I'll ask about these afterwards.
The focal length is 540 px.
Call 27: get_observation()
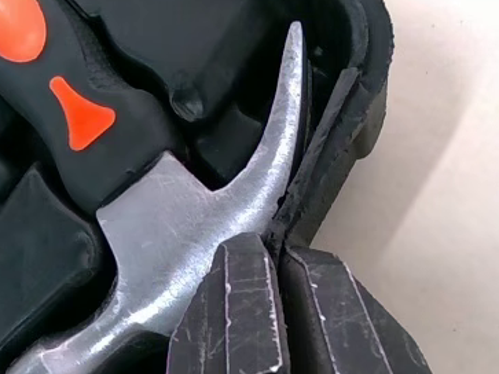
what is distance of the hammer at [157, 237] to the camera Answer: 111 mm
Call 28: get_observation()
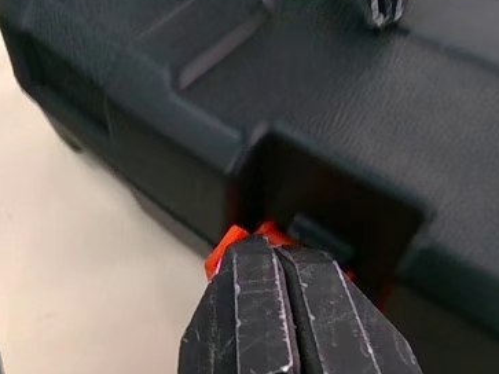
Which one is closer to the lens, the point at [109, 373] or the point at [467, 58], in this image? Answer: the point at [467, 58]
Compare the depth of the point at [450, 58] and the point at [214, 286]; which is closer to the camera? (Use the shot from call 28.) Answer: the point at [214, 286]
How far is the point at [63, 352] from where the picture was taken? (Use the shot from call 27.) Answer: 109 mm
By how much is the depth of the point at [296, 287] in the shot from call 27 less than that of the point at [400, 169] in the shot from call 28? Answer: 38 mm
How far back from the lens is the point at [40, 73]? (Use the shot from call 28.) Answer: 160 mm
